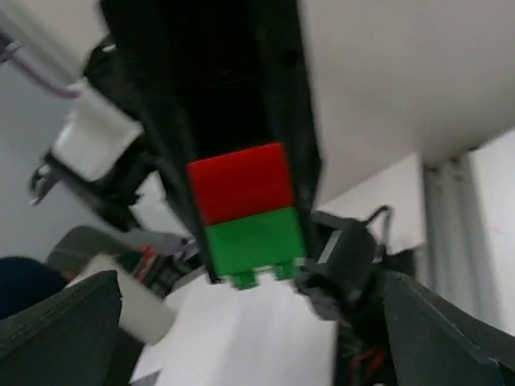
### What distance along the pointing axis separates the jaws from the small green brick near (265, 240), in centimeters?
3.2

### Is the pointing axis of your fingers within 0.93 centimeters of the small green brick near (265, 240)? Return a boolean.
False

